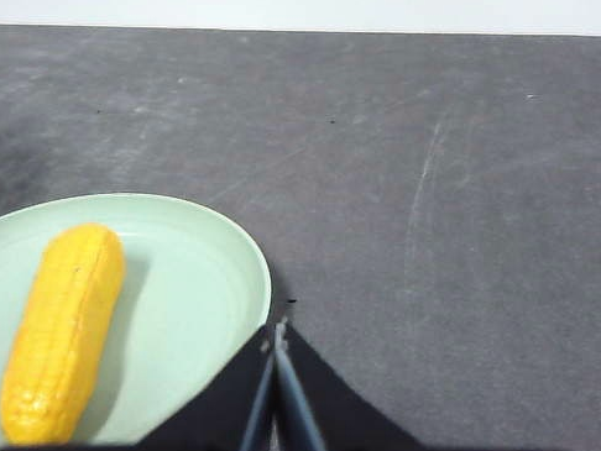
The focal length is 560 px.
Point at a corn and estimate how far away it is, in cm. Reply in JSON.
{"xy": [58, 346], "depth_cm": 24.0}
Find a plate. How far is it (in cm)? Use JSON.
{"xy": [196, 294], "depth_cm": 31.4}
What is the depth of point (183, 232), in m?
0.35
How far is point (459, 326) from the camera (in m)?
0.30
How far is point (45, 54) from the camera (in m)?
0.69
